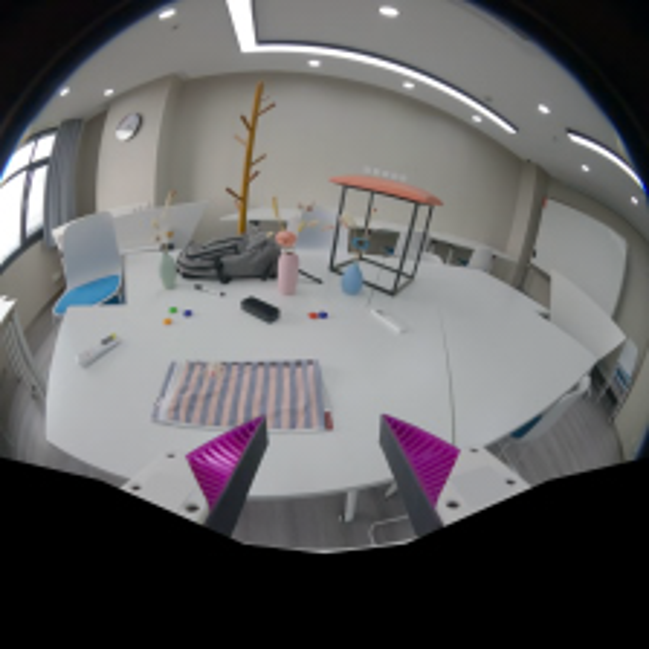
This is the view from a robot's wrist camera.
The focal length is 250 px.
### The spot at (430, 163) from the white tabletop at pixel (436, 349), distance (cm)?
311.1 cm.

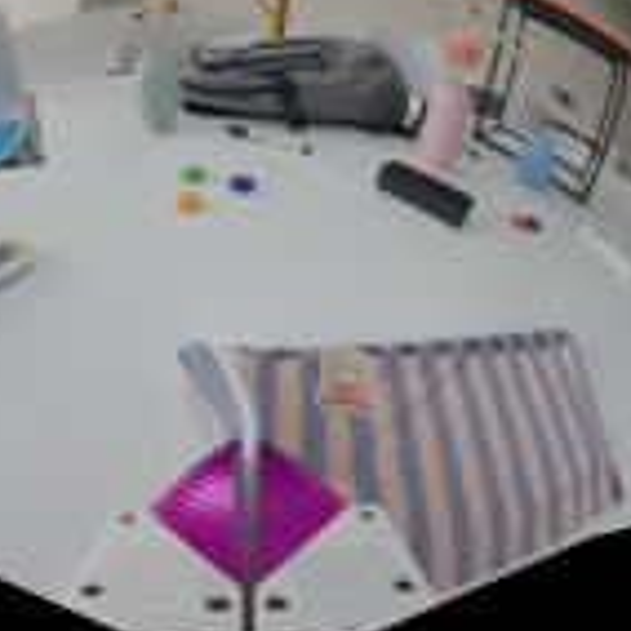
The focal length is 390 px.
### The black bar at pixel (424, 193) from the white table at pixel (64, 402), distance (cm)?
44.5 cm.

